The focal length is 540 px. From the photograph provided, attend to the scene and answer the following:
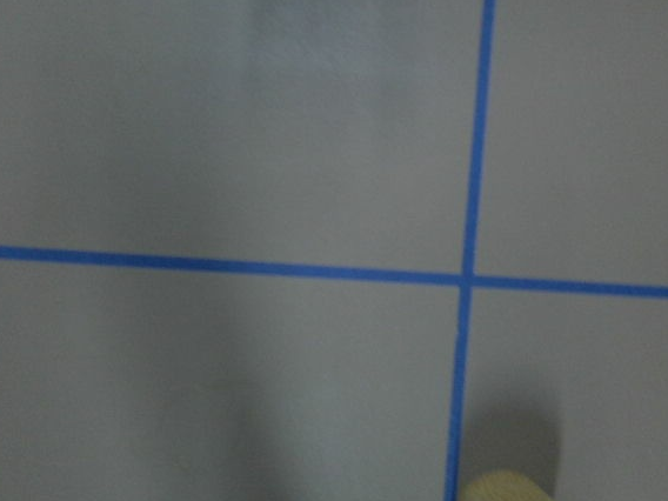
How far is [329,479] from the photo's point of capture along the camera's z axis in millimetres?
427

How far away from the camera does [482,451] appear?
1.424 ft

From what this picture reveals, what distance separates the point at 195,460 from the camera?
42.0 centimetres

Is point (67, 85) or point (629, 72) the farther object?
point (629, 72)

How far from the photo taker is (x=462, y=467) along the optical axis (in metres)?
0.433

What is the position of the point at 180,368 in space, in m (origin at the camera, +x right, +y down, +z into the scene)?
(-0.117, 0.090, 0.418)

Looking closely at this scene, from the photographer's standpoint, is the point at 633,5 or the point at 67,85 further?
the point at 633,5

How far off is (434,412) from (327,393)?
0.086m

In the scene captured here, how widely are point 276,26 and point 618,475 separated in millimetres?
452

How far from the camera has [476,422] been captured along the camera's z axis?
434mm

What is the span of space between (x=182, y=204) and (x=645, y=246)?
1.221 feet

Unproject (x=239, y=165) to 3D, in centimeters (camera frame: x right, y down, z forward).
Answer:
(-7.3, -6.6, 41.8)

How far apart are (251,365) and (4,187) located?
227 millimetres

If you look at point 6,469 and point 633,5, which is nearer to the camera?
point 6,469

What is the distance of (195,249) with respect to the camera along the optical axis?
417 millimetres

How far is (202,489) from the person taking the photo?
420mm

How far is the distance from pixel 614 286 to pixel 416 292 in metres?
0.163

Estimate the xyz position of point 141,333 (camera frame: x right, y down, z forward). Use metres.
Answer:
(-0.145, 0.063, 0.415)

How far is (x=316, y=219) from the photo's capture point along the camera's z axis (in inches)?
16.64

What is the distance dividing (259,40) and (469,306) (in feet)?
0.870

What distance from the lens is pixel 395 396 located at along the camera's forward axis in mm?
429
